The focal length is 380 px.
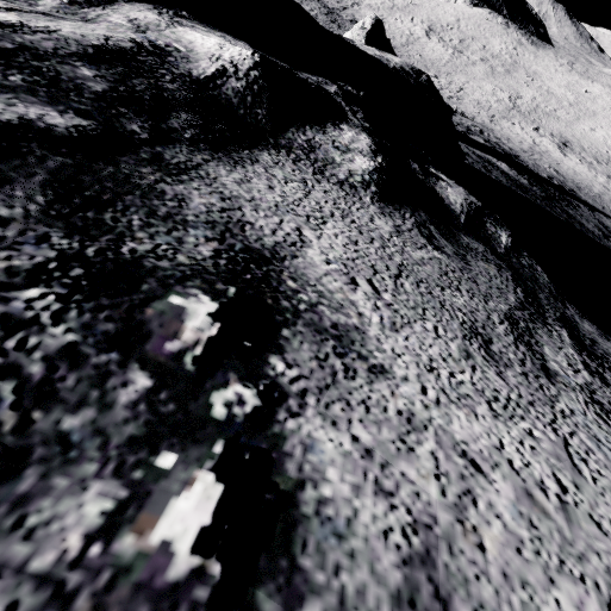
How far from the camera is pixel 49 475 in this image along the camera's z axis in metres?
0.84

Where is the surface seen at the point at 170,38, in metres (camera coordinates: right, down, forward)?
(-0.95, -1.91, 2.79)

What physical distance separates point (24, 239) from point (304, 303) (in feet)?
3.05

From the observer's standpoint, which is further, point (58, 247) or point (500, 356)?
point (500, 356)

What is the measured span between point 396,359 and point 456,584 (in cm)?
73

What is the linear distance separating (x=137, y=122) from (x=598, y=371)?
9.22 feet

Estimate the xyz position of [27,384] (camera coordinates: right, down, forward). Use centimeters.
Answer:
(-66, 19, 95)

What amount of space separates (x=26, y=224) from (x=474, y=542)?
64.8 inches

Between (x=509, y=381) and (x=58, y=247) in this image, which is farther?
(x=509, y=381)

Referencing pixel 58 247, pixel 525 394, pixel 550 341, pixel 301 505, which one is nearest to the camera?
pixel 301 505

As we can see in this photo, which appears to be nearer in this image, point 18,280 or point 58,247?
point 18,280

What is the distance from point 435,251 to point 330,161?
988 mm

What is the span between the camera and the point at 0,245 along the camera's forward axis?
1.20 m

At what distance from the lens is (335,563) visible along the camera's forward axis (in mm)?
842

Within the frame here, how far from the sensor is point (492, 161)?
16128 millimetres

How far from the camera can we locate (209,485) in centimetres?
90

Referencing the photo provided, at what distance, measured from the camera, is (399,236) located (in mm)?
2327

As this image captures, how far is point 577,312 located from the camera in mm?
2796

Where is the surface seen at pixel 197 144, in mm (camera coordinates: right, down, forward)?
(-585, -880, 2122)

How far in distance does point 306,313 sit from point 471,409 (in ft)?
2.34

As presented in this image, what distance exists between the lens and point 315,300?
1552 millimetres

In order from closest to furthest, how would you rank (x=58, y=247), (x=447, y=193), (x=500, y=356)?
(x=58, y=247), (x=500, y=356), (x=447, y=193)

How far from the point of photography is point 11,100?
1.66 metres
